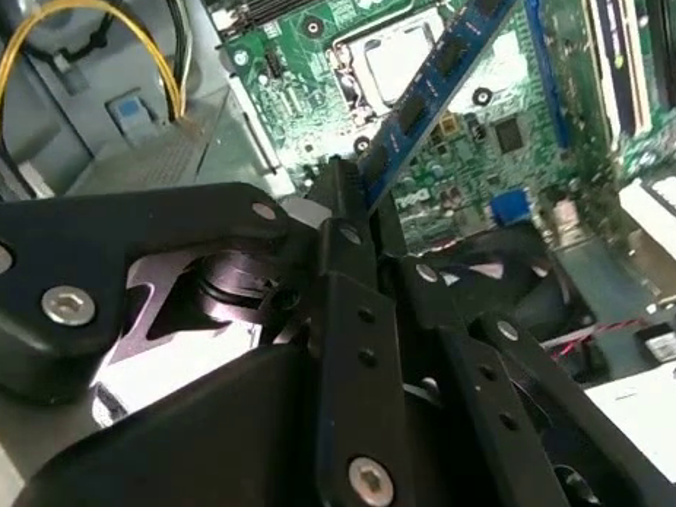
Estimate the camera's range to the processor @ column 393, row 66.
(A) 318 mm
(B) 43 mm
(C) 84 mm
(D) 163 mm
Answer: (A)
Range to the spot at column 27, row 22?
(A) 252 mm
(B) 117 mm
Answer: (A)
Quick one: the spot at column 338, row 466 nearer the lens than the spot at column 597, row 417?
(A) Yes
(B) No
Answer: (A)
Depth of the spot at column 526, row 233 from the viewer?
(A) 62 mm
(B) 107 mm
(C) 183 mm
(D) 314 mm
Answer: (D)
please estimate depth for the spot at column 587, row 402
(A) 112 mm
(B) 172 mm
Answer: (A)
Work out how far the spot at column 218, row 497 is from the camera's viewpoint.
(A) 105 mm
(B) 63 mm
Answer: (B)
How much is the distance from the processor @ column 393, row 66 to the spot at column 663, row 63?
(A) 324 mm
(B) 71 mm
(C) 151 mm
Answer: (C)
